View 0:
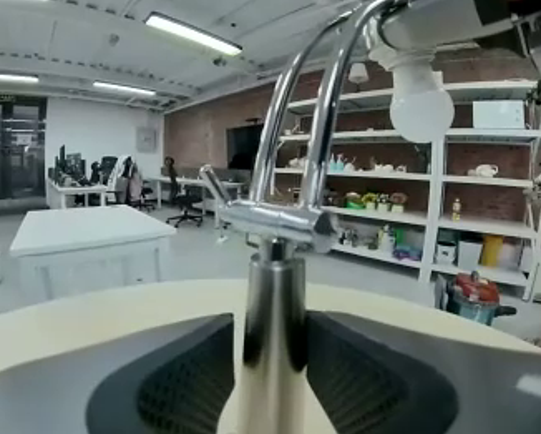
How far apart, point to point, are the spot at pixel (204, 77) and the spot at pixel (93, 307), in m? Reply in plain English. approx 5.13 m
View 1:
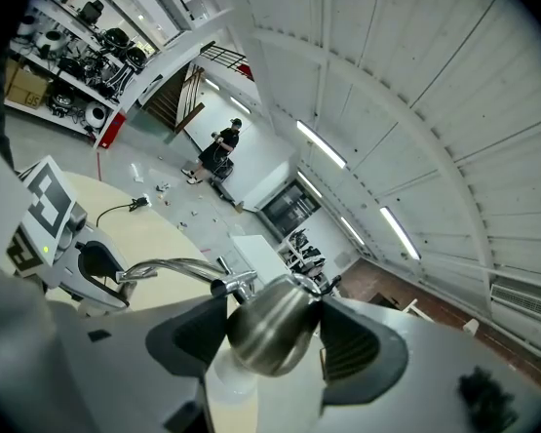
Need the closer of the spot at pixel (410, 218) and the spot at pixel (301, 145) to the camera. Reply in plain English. Should be the spot at pixel (410, 218).
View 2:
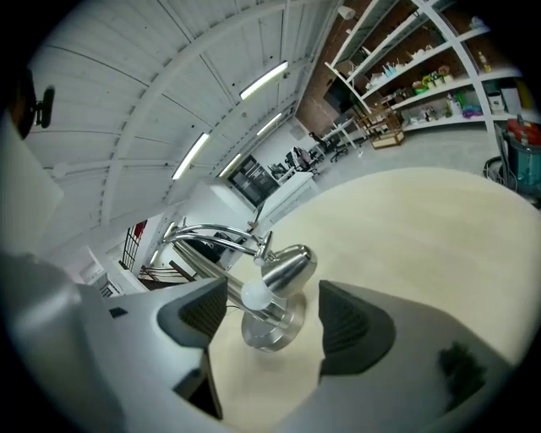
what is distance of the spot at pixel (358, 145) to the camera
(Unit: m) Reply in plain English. It's roughly 3.00 m from the lens.
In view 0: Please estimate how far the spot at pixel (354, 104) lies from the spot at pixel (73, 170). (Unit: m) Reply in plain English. I get 3.52 m.
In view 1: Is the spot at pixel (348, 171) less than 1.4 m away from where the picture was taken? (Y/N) N
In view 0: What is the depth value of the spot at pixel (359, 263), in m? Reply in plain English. Somewhere near 2.73 m.
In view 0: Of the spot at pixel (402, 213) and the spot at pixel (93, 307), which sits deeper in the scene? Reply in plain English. I'd go with the spot at pixel (402, 213).
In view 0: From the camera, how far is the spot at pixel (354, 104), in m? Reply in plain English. Somewhere near 2.68 m.
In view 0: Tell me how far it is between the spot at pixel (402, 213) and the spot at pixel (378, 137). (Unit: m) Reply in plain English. ~0.86 m
